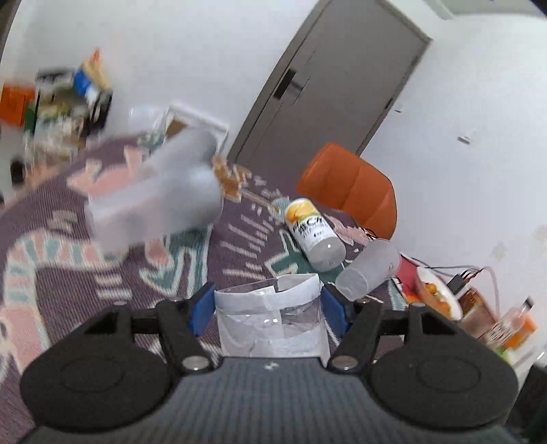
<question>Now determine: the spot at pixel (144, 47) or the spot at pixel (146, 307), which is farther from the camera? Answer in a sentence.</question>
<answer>Given the spot at pixel (144, 47) and the spot at pixel (146, 307), the farther one from the lens is the spot at pixel (144, 47).</answer>
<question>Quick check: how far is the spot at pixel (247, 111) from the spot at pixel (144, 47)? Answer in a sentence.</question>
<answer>The vector from the spot at pixel (247, 111) to the spot at pixel (144, 47) has a length of 0.89 metres.</answer>
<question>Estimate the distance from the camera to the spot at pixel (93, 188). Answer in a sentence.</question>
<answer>The spot at pixel (93, 188) appears at a camera distance of 0.28 metres.</answer>
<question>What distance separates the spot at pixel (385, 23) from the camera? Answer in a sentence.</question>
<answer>The distance from the camera to the spot at pixel (385, 23) is 1.26 metres.</answer>
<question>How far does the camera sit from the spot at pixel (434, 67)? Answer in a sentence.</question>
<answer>The distance between the lens and the spot at pixel (434, 67) is 1.24 metres.</answer>
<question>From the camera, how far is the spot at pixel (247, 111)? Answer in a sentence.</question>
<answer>In camera coordinates, the spot at pixel (247, 111) has a depth of 1.62 metres.</answer>
